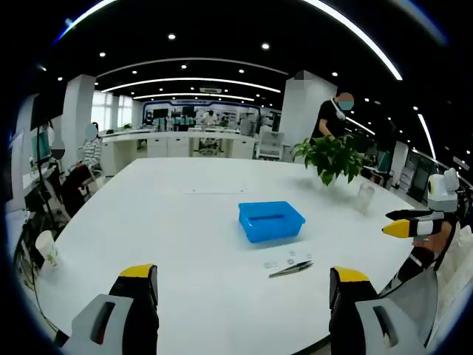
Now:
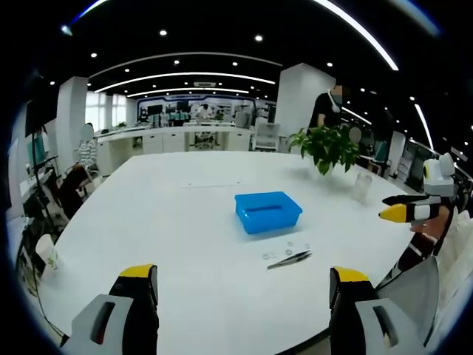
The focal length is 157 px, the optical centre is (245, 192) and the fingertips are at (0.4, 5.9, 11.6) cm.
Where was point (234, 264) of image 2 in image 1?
[236, 272]
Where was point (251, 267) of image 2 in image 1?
[253, 274]
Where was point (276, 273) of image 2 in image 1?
[277, 281]
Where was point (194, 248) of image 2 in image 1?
[196, 254]
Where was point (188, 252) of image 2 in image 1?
[190, 257]
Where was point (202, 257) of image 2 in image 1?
[204, 263]
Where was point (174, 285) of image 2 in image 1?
[175, 288]
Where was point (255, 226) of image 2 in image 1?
[258, 235]
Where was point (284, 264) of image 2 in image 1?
[285, 273]
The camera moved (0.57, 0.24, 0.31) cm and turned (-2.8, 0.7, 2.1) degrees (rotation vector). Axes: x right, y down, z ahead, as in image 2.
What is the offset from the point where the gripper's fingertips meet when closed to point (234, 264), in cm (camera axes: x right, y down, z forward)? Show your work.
Match in image 1: (236, 272)
Lens distortion: small
Corrected for the turn = (236, 272) rotated by (2.8, -0.7, -2.1) degrees = (237, 263)
Parallax in x = 237 − 234 = 3 px, too small to triangulate
Depth ≈ 29.8 cm
Right of the camera ≈ -2.3 cm
Down from the camera ≈ 14.9 cm
From the fingertips = (right, down, depth) − fingertips = (-2.3, 14.9, 29.8) − (0.4, 5.9, 11.6) = (-2.7, 9.0, 18.2) cm
Between the fingers? no
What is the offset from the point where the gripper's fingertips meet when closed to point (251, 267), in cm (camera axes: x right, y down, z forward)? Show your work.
Match in image 1: (253, 274)
Lens distortion: small
Corrected for the turn = (253, 274) rotated by (2.8, -0.7, -2.1) degrees = (254, 264)
Parallax in x = 254 − 251 = 3 px, too small to triangulate
Depth ≈ 29.6 cm
Right of the camera ≈ 1.2 cm
Down from the camera ≈ 15.4 cm
From the fingertips = (right, down, depth) − fingertips = (1.2, 15.4, 29.6) − (0.4, 5.9, 11.6) = (0.8, 9.5, 18.0) cm
Between the fingers? no
